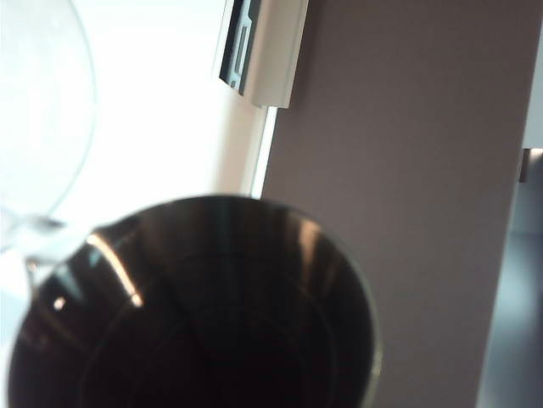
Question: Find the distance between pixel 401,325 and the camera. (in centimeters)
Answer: The camera is 46.8 cm from pixel 401,325.

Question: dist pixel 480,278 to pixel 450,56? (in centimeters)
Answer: Approximately 26.8 cm.

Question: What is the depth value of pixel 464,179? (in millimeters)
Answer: The camera is 459 mm from pixel 464,179.

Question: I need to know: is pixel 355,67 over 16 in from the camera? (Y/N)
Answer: Y

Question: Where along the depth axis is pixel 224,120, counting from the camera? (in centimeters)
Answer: The depth is 48.9 cm.

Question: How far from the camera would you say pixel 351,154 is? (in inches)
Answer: It's roughly 19.9 in from the lens.

